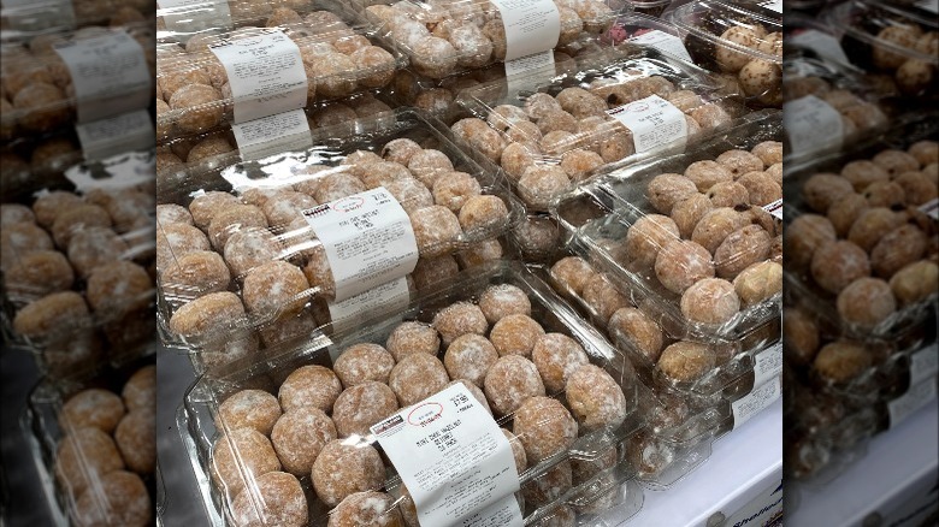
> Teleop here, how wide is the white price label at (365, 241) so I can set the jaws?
7.9 cm
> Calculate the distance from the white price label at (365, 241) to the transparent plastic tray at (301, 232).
5.9 cm
